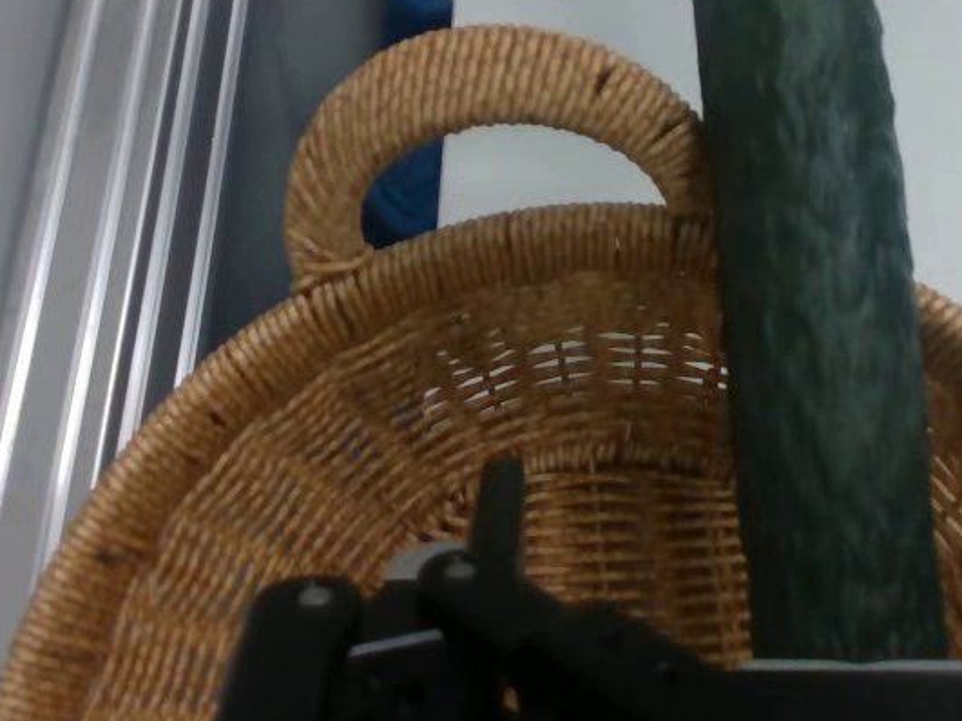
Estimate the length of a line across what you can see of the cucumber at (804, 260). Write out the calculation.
Physical size ≈ 3.6 cm
Edges: (719, 268), (911, 251)
Size in pixels = √((911 − 719)² + (268 − 251)²) = 193 px
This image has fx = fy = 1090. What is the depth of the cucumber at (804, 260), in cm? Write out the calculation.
Depth = focal length × physical size / size in pixels = 1090 × 3.6 / 193 = 20.3 cm
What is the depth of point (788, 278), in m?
0.203
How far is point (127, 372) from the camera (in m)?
0.443
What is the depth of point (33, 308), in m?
0.451
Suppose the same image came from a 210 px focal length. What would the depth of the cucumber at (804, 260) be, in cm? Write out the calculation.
Depth = focal length × physical size / size in pixels = 210 × 3.6 / 193 = 3.9 cm
